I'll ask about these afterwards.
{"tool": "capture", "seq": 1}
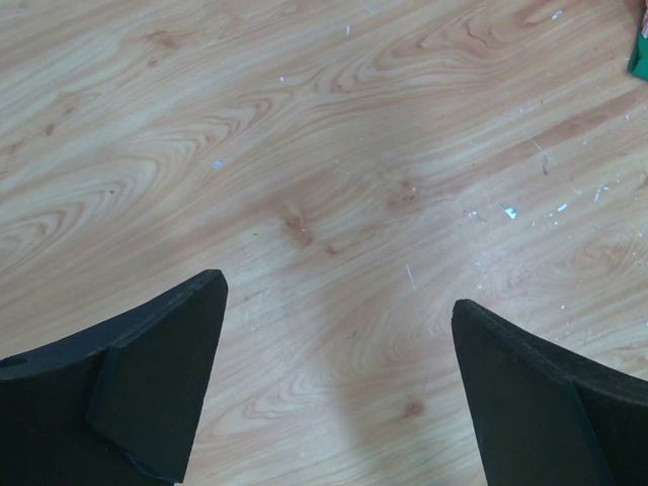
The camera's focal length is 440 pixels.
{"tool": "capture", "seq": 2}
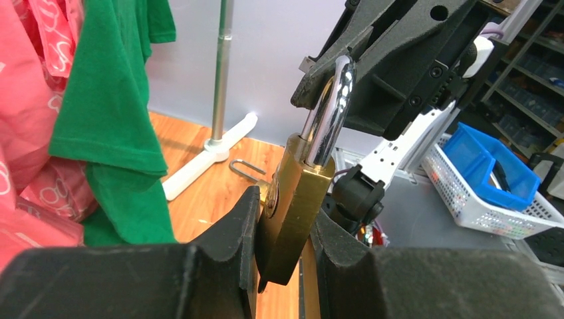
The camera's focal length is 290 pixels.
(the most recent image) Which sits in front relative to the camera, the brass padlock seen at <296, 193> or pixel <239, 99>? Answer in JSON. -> {"answer": "brass padlock seen at <296, 193>"}
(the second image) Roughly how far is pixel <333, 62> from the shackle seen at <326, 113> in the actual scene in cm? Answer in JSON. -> {"answer_cm": 4.4}
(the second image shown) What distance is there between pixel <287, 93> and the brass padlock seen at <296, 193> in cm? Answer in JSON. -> {"answer_cm": 66.8}
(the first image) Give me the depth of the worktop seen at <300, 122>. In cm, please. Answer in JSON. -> {"answer_cm": 34.2}
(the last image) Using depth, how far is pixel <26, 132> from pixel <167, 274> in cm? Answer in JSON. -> {"answer_cm": 32.6}
